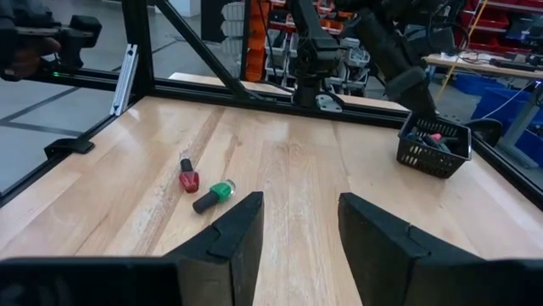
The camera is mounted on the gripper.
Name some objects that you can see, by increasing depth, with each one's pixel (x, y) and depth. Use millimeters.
- red flashlight: [189, 181]; 363 mm
- black plastic basket: [434, 162]; 452 mm
- blue plastic bin: [492, 99]; 2844 mm
- red storage bin: [503, 46]; 3569 mm
- red storage bin: [491, 18]; 3599 mm
- red storage bin: [481, 42]; 3686 mm
- blue plastic bin: [469, 84]; 3728 mm

